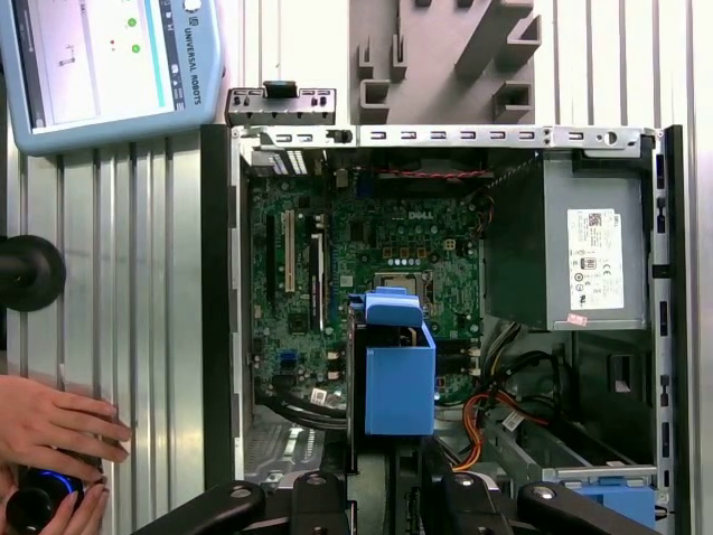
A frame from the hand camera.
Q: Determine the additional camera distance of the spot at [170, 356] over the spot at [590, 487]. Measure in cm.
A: 15.5 cm more distance.
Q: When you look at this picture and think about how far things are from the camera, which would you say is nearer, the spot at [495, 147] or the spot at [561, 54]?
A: It's the spot at [495, 147].
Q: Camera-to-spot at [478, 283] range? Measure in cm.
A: Maybe 48.1 cm.
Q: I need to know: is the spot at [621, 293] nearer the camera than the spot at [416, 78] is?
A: yes
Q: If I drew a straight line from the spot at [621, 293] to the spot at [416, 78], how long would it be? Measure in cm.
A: Roughly 30.9 cm.
